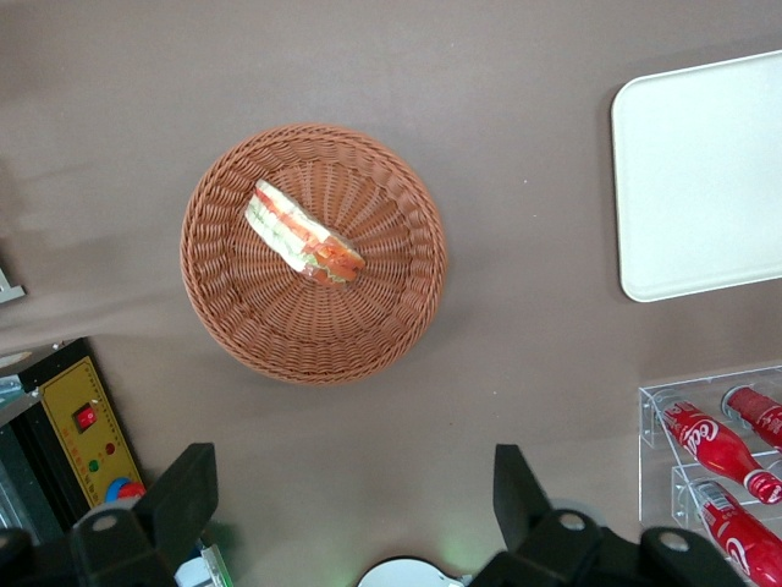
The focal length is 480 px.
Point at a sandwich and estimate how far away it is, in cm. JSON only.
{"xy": [303, 234], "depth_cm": 45.7}
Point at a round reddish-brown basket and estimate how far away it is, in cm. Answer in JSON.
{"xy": [233, 306], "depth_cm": 56.9}
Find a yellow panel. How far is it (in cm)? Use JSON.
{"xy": [80, 422], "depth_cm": 54.9}
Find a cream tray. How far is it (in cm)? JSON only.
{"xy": [709, 170], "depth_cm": 56.1}
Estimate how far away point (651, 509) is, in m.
0.690
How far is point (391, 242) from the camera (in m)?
0.562
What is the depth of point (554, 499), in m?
0.682
